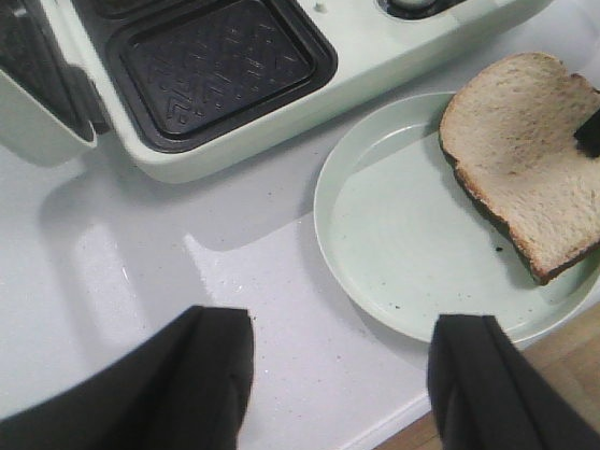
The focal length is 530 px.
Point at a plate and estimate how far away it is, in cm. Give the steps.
Location: (410, 249)
Opposite edges: (342, 138), (543, 334)
Size in the image = sqrt((543 - 342)^2 + (334 - 138)^2) = 281 px
Actual size ≈ 17.8 cm
Depth = focal length * actual size / size in the image = 530 * 17.8 / 281 = 33.6 cm
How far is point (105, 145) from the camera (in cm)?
39.8
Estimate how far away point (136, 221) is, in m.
0.37
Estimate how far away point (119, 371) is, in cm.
8.4
